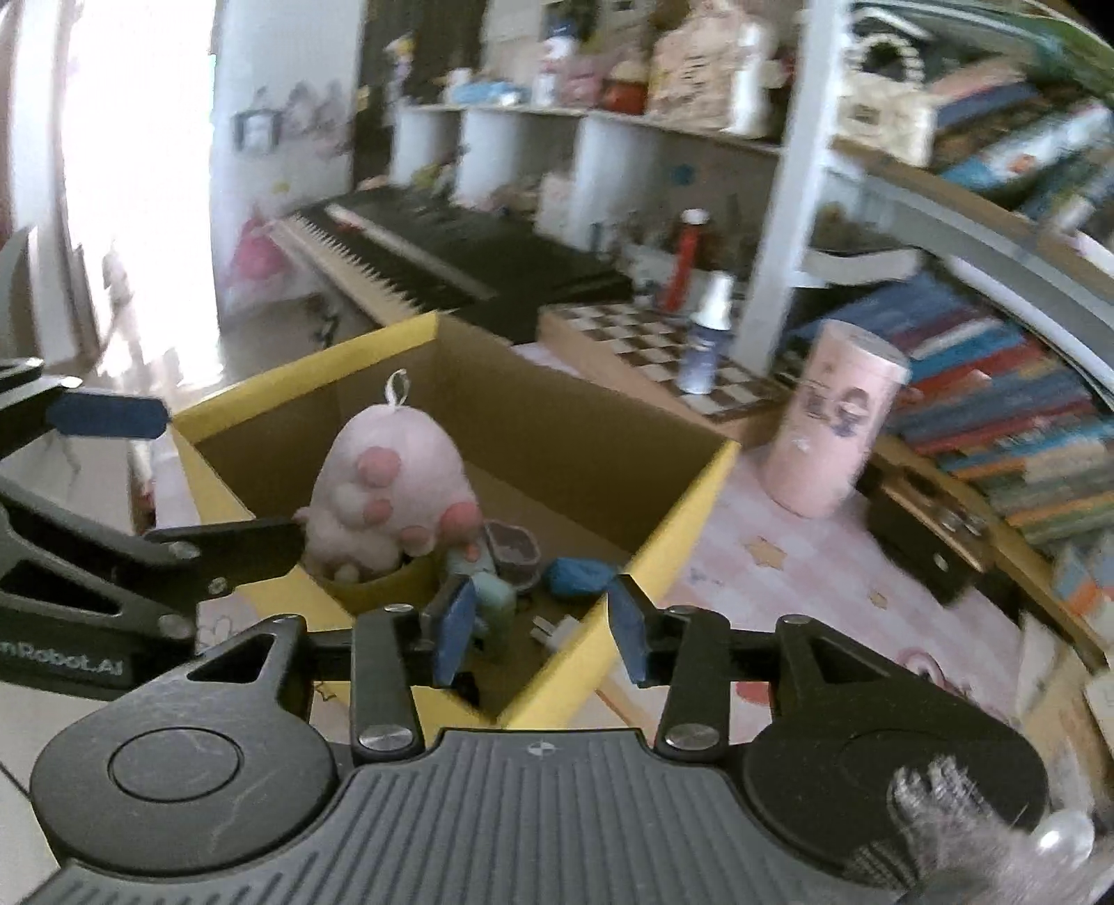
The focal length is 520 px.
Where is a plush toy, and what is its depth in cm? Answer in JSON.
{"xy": [392, 491], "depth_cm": 25.2}
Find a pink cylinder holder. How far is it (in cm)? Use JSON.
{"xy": [853, 378], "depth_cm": 35.5}
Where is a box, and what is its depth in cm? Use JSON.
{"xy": [605, 475], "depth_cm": 34.6}
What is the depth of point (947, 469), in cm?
45.7
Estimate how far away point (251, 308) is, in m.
2.317
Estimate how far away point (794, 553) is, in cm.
39.0
